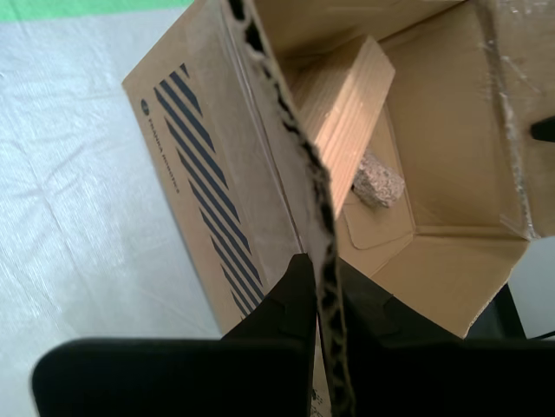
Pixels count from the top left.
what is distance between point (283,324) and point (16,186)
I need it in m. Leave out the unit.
0.198
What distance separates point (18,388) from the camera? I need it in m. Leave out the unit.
0.180
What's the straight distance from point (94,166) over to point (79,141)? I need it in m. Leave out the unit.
0.017
